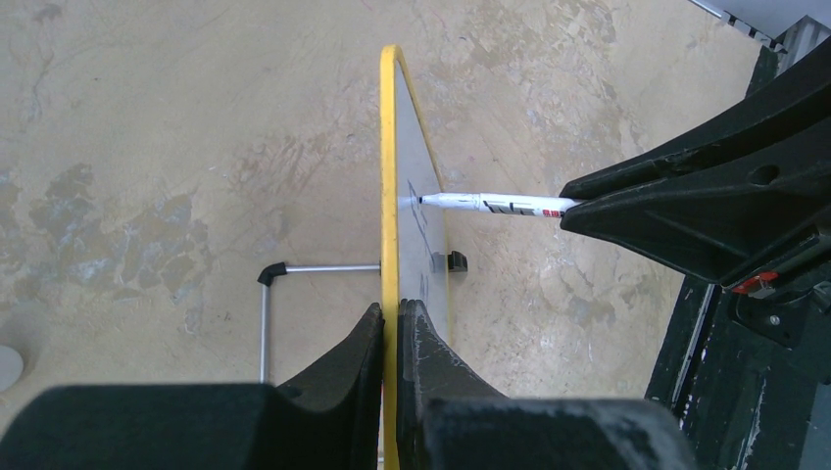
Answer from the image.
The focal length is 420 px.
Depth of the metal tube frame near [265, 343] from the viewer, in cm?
33.3 cm.
